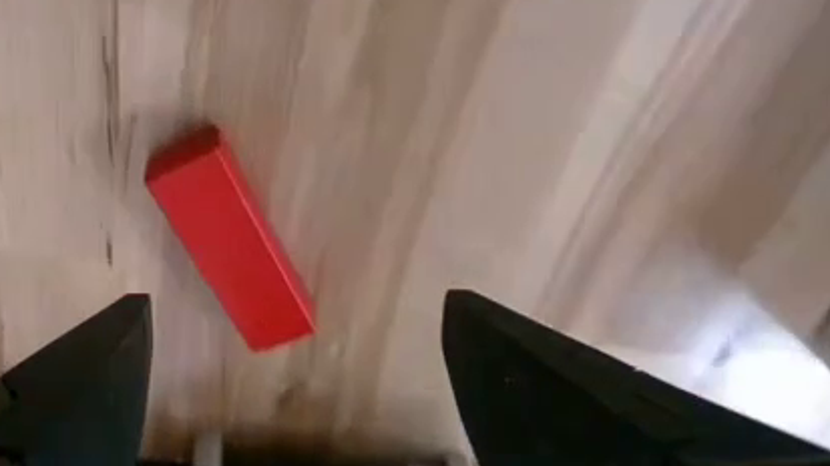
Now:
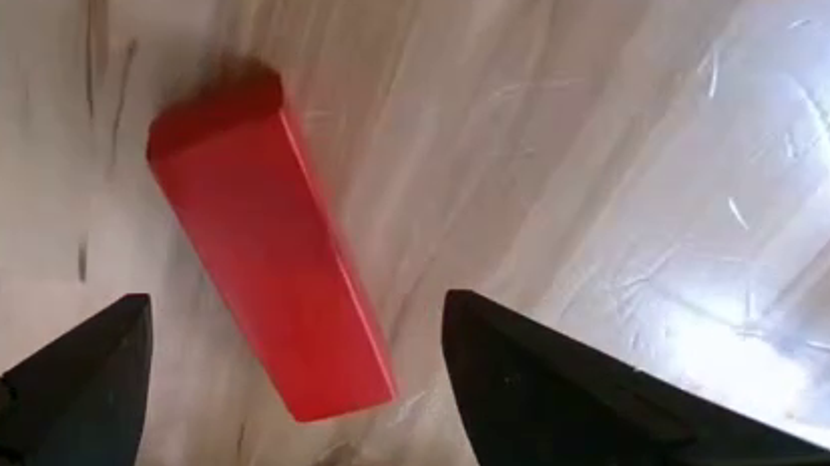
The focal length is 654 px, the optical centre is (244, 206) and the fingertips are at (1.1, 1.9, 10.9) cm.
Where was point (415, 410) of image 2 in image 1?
[341, 349]
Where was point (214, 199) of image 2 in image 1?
[185, 204]
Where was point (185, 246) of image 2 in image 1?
[173, 237]
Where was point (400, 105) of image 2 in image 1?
[293, 145]
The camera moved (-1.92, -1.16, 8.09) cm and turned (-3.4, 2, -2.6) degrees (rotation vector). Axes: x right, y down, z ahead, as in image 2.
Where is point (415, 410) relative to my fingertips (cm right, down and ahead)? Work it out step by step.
Match in image 1: (341, 349)
Lens distortion: small
With the camera's turn undone = (341, 349) rotated by (3.4, -2, 2.6) degrees = (311, 312)
Disparity in x = 311 - 415 = -104 px
Pixels from centre = 311 - 244 = 67 px
Depth = (focal length · move right - pixels from centre · move ahead) / disparity = (654 · (-1.92) - 67 · 8.09) / (-104) = (-1255.68 - 542.03) / (-104) = -1797.71 / (-104) = 17.3 cm
Right of the camera = (x - centre x) · depth / focal length = (415 - 244) · 17.3 / 654 = 4.5 cm
Down from the camera = (y - centre y) · depth / focal length = (410 - 206) · 17.3 / 654 = 5.4 cm
Offset = (right, down, depth) - fingertips = (4.5, 5.4, 17.3) - (1.1, 1.9, 10.9) = (3.4, 3.5, 6.4) cm
Between the fingers? no
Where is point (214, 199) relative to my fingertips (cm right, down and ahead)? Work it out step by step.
Match in image 1: (185, 204)
Lens distortion: small
With the camera's turn undone = (185, 204) rotated by (3.4, -2, 2.6) degrees = (163, 162)
Disparity in x = 163 - 214 = -51 px
Pixels from centre = 163 - 244 = -81 px
Depth = (focal length · move right - pixels from centre · move ahead) / disparity = (654 · (-1.92) - (-81) · 8.09) / (-51) = (-1255.68 - (-655.29)) / (-51) = -600.39 / (-51) = 11.8 cm
Right of the camera = (x - centre x) · depth / focal length = (214 - 244) · 11.8 / 654 = -0.5 cm
Down from the camera = (y - centre y) · depth / focal length = (199 - 206) · 11.8 / 654 = -0.1 cm
Offset = (right, down, depth) - fingertips = (-0.5, -0.1, 11.8) - (1.1, 1.9, 10.9) = (-1.6, -2.0, 0.9) cm
Between the fingers? no
